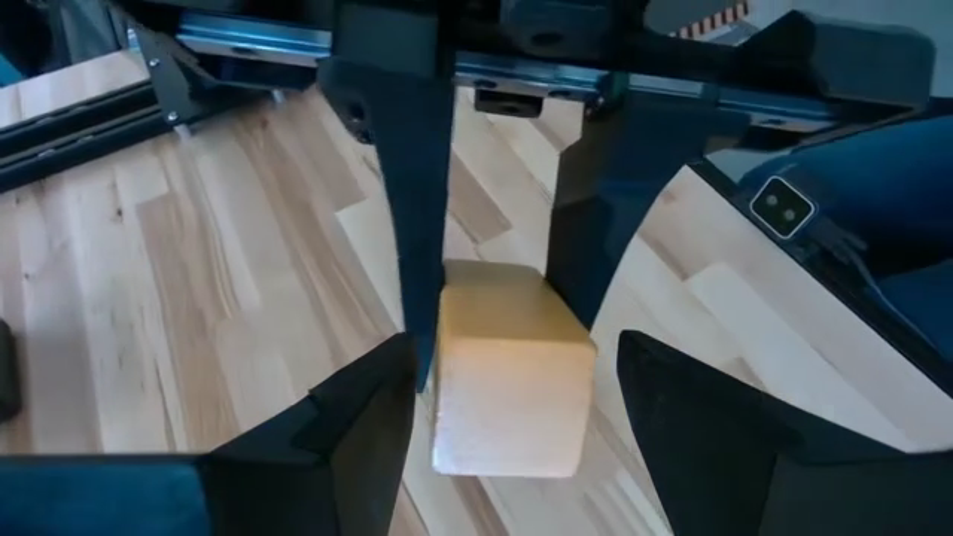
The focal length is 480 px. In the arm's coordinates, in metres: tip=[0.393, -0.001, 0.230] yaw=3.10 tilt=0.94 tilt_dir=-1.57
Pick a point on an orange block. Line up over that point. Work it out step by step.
Orange block: pixel (492, 408)
Where the gripper would land: (524, 356)
Error right in the image ≈ -0.007 m
Error up in the image ≈ -0.012 m
Image right, in the arm's axes = (cos(yaw), sin(yaw)) = (cos(3.10), sin(3.10)) = (-0.999, 0.042)
Image up, in the arm's axes = (-sin(yaw), cos(yaw)) = (-0.042, -0.999)
Move = error right × image right + error up × image up = -0.007 × (-0.999, 0.042) + (-0.012) × (-0.042, -0.999) = (0.007, 0.012) m
Goal = tip + move = (0.393, -0.001) + (0.007, 0.012) = (0.400, 0.011) m
Distance to move = √(0.007² + 0.012²) = 0.014 m
Already lined up (within 0.02 m)? 0.014 < 0.02, so yes
